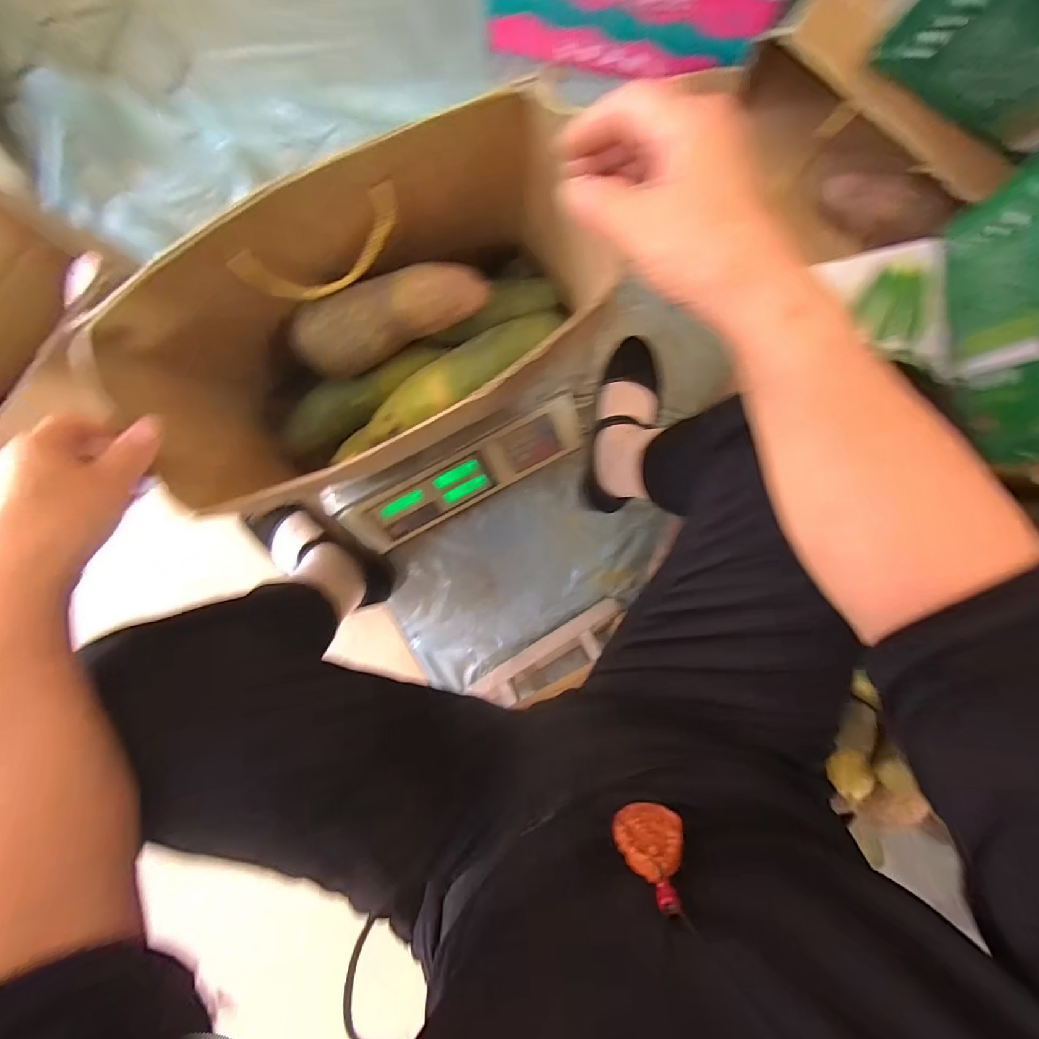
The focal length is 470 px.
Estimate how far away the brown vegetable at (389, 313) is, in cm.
41.6
